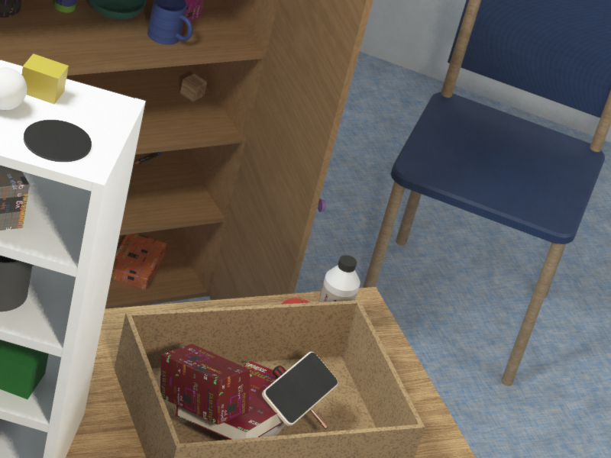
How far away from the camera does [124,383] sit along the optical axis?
3.044m

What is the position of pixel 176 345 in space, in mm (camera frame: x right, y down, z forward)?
(-206, 187, 3093)

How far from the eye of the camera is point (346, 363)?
3214 millimetres

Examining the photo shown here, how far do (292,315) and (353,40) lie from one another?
0.782 metres

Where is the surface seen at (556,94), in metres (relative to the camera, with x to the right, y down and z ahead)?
(0.593, -0.319, 4.565)

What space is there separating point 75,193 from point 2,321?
20.4 cm

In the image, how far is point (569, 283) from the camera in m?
4.945

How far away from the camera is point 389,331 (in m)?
3.316

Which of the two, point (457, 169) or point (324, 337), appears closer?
point (324, 337)

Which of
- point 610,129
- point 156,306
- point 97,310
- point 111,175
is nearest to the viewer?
point 111,175

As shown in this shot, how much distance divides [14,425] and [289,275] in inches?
48.77

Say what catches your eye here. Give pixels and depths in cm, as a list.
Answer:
- phone [300, 388]: 300.5 cm
- coaster [57, 140]: 252.6 cm

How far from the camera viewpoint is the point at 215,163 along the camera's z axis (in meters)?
4.459

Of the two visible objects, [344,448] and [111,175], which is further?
[344,448]

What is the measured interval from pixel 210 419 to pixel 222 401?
0.121ft

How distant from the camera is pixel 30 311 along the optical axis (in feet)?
8.845

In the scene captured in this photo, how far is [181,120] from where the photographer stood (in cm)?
431.9

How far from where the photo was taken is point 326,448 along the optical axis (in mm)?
2915
